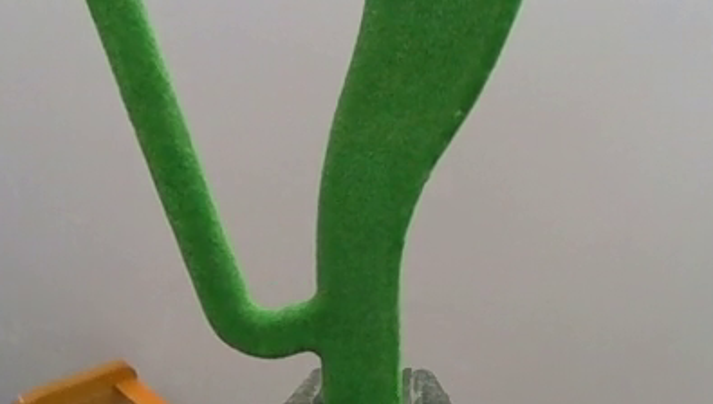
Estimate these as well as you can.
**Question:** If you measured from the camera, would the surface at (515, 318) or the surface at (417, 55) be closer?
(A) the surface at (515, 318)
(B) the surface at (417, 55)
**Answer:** B

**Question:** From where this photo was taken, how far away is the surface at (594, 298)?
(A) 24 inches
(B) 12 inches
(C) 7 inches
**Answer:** A

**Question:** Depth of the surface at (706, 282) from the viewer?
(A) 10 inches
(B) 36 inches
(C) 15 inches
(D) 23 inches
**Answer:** D

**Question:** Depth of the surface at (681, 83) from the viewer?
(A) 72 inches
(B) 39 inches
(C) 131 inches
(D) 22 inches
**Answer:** D

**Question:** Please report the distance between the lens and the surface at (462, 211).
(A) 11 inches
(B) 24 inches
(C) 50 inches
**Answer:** B

